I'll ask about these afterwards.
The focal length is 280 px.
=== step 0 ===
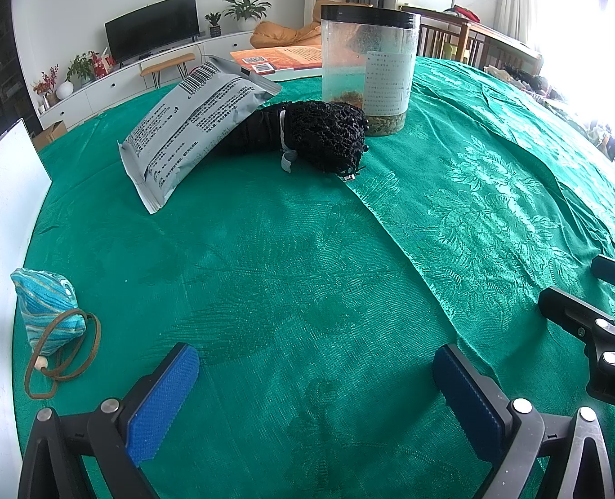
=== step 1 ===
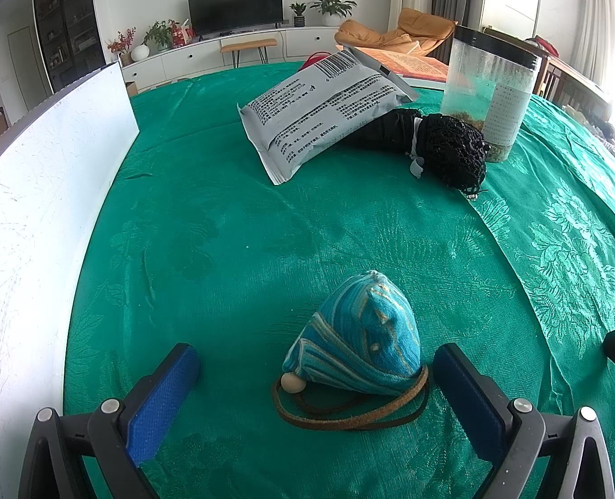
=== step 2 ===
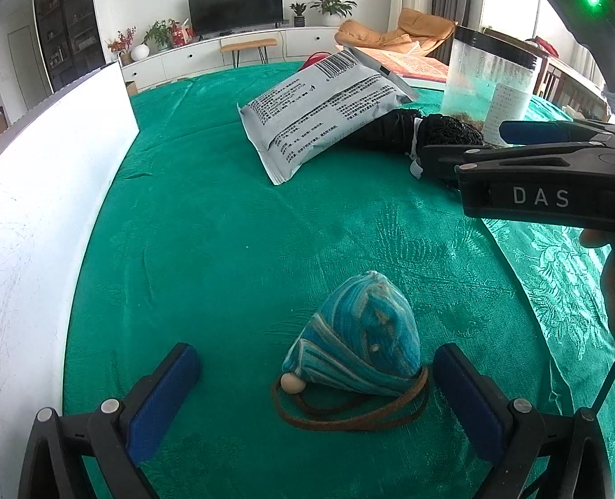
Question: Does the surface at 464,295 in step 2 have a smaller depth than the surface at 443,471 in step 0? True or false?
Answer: False

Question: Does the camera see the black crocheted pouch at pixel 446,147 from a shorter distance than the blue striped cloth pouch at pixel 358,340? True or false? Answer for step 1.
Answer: False

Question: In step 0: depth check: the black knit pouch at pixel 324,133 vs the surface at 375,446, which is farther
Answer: The black knit pouch at pixel 324,133

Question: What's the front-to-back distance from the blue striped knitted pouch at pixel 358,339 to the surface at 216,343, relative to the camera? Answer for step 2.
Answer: 34 mm

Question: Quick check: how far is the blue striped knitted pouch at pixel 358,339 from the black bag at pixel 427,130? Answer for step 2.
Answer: 158 mm

